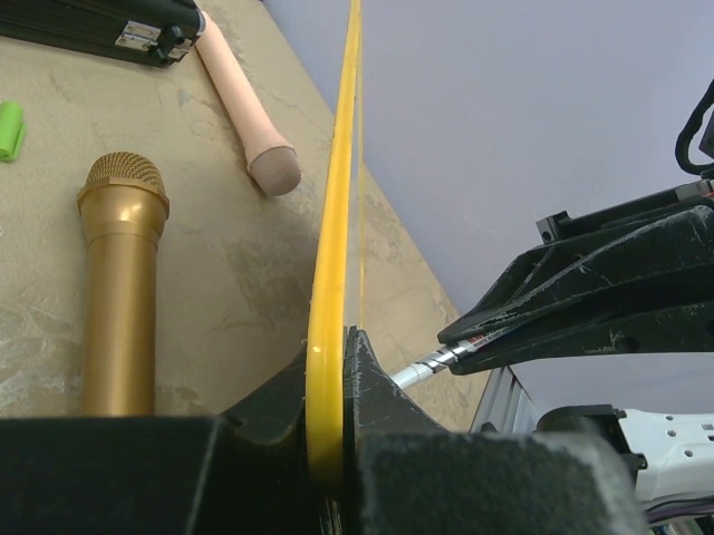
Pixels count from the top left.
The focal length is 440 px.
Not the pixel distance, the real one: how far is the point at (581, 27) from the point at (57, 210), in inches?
25.1in
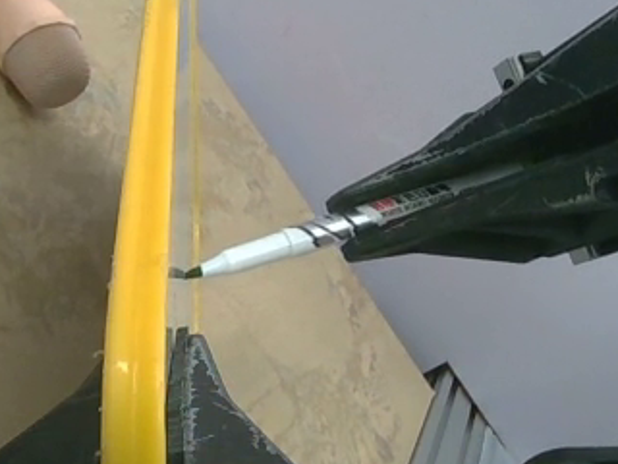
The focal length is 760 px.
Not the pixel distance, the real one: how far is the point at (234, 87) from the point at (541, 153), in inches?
20.4in
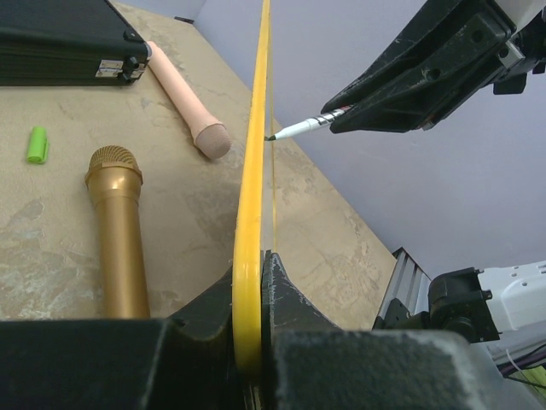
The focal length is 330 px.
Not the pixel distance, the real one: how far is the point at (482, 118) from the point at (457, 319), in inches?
15.7in
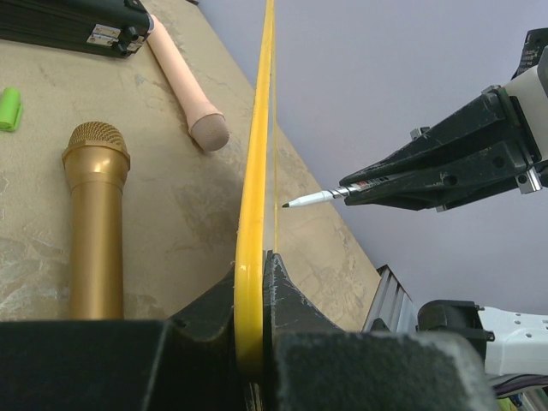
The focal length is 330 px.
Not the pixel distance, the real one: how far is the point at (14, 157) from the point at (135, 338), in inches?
11.0in
